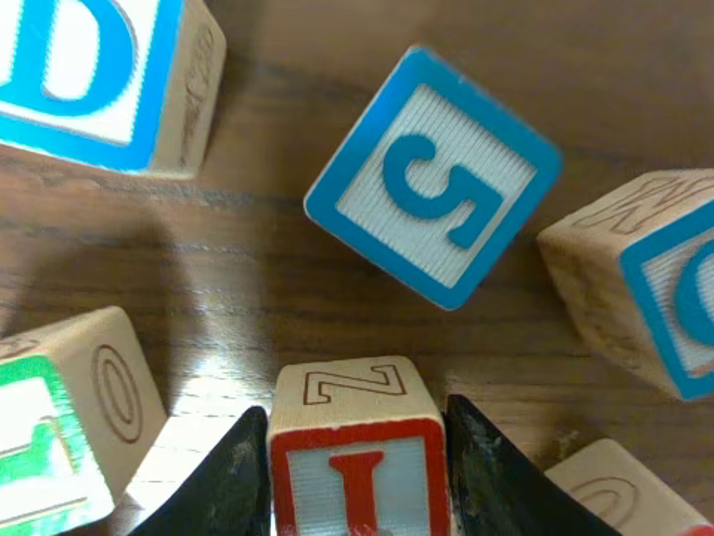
<question>From the camera, how far is pixel 313,417 (meters)? Round it.</question>
<answer>0.08 m</answer>
<question>Depth comparison between pixel 356,469 and pixel 618,484: which is farther?</question>
<answer>pixel 618,484</answer>
<question>I wonder if pixel 628,311 is further away from the camera than pixel 393,349. (yes/no)</question>
<answer>no</answer>
<question>Please compute the straight-line distance between pixel 393,349 and pixel 356,469. Report lengths in meters. Round it.</question>
<answer>0.03 m</answer>
<question>Estimate, in the real 3D scene, the distance from pixel 628,311 to pixel 313,417. Report lengths in meters. Round it.</question>
<answer>0.06 m</answer>
<question>In this photo, does pixel 338,252 lie less than 0.2 m from the point the shot was taken from? (yes/no)</question>
<answer>yes</answer>
